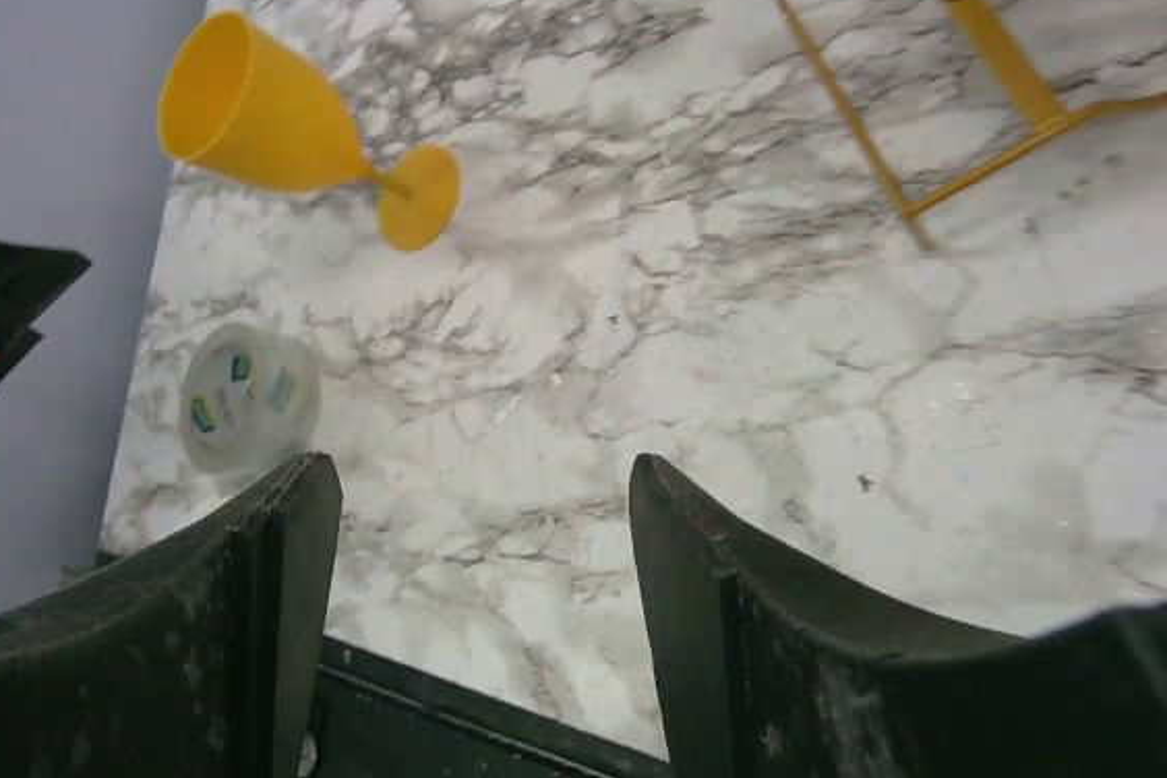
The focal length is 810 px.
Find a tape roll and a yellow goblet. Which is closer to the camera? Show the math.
Tape roll: at (267, 371), depth ~ 55.3 cm
Yellow goblet: at (249, 112), depth ~ 40.3 cm
Depths: 40.3 < 55.3
Closer to the camera: yellow goblet
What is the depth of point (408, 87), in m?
0.58
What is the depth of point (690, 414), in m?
0.40
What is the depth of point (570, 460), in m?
0.44
